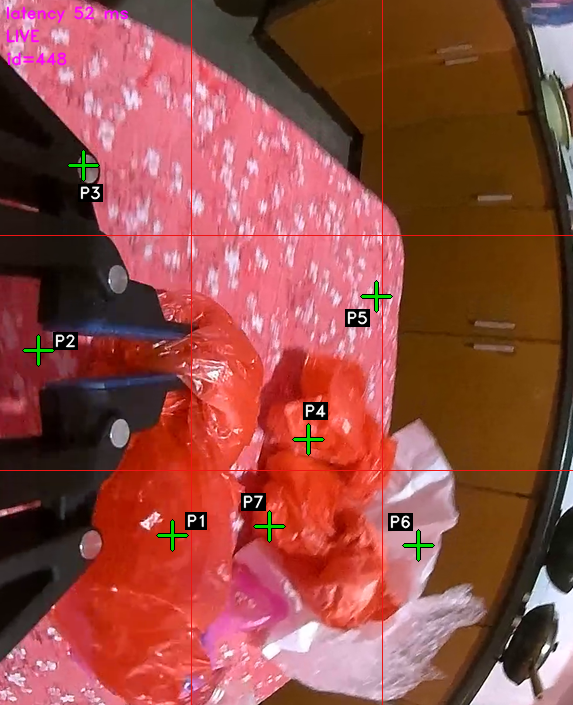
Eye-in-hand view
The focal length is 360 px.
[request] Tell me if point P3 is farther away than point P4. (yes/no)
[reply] no
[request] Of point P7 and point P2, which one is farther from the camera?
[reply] point P7
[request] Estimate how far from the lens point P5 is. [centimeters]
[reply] 32.5 cm
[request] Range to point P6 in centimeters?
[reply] 21.7 cm
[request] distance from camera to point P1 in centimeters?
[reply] 10.3 cm
